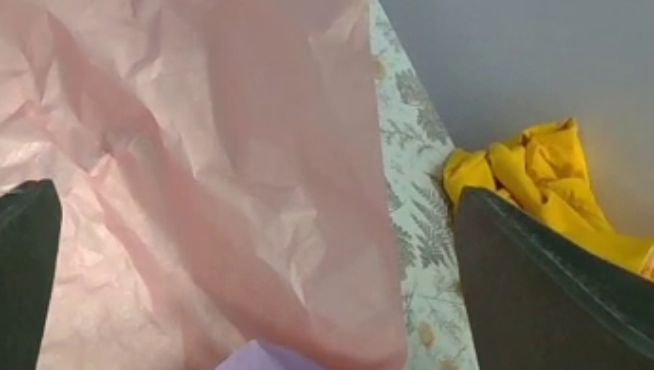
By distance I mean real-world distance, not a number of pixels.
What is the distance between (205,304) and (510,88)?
50.3 centimetres

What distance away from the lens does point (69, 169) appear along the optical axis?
1.553ft

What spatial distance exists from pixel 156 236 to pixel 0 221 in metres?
0.39

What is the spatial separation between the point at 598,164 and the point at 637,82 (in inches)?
3.68

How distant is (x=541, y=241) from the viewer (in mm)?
115

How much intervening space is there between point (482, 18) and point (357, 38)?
18.92 inches

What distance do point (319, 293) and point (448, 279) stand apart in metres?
0.28

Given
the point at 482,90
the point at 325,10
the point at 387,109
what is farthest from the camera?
the point at 482,90

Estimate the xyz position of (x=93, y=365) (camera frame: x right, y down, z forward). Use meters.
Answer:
(-0.130, 0.099, 0.457)

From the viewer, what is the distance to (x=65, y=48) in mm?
484

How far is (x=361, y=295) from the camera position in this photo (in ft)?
1.61

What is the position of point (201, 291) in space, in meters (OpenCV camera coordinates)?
(-0.080, 0.066, 0.520)

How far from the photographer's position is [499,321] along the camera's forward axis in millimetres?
127

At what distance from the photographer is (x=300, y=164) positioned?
1.569 feet

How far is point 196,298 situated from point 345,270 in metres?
0.10

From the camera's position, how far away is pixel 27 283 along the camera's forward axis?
0.420 feet

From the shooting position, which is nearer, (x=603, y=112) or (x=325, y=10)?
(x=325, y=10)

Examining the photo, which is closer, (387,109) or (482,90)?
(387,109)

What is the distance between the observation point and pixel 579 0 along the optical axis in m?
0.84

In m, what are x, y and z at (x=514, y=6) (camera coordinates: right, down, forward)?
(0.202, -0.194, 0.881)

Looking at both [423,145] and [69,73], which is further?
[423,145]

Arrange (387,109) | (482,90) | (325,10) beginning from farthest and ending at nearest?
(482,90) → (387,109) → (325,10)

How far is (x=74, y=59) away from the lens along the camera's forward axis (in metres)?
0.48
